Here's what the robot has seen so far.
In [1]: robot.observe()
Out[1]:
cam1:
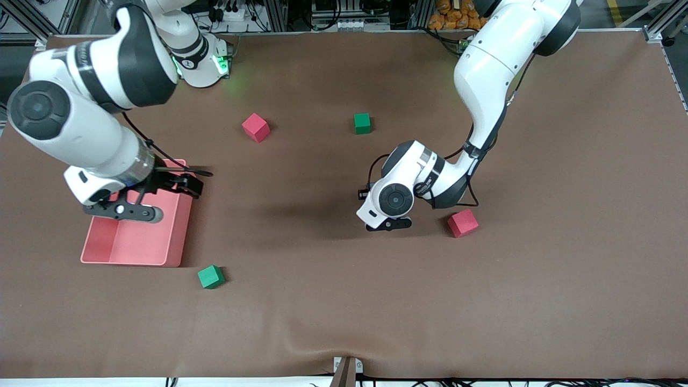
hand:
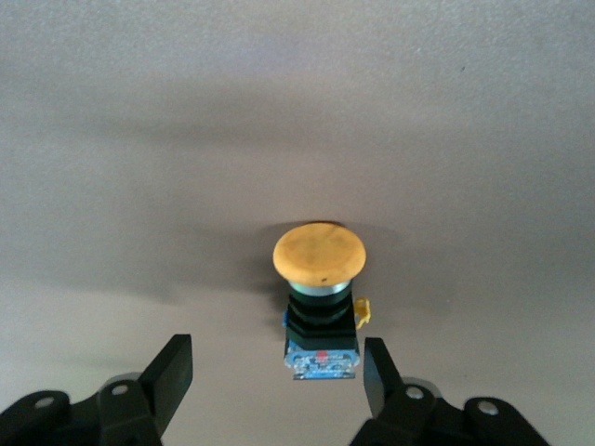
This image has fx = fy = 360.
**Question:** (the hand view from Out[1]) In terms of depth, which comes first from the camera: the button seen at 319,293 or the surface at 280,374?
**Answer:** Should be the button seen at 319,293.

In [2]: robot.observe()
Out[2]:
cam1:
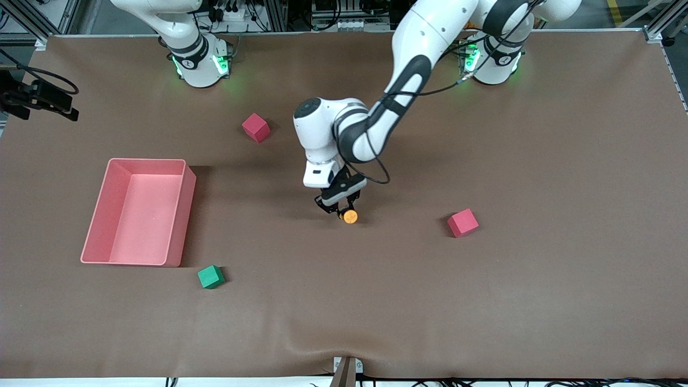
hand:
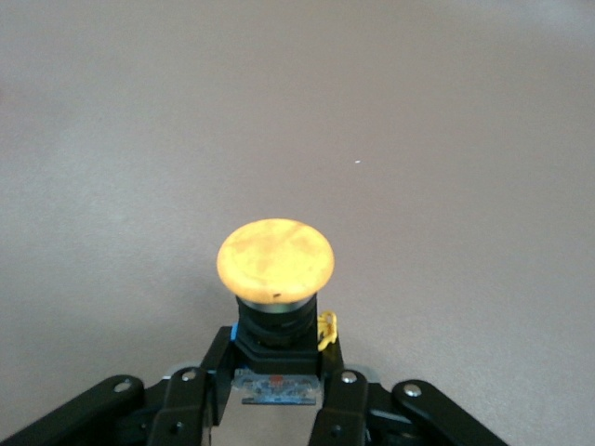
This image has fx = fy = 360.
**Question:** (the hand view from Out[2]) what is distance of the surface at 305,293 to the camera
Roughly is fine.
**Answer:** Its depth is about 112 mm.

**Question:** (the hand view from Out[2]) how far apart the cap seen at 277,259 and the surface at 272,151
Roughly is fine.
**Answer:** Somewhere around 163 mm.

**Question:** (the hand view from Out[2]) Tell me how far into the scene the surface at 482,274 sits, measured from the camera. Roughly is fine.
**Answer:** Looks like 235 mm.

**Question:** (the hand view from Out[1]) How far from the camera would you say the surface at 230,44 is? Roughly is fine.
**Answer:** I'd estimate 127 mm.

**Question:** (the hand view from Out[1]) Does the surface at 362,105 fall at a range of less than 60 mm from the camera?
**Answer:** no

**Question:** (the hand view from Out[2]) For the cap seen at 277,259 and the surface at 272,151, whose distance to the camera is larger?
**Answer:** The surface at 272,151 is more distant.

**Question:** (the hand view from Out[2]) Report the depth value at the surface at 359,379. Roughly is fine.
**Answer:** About 116 mm.

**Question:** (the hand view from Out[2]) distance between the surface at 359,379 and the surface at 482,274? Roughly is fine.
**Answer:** Somewhere around 156 mm.

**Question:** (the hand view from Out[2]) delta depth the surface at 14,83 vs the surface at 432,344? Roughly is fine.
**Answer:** It's 65 mm deeper.

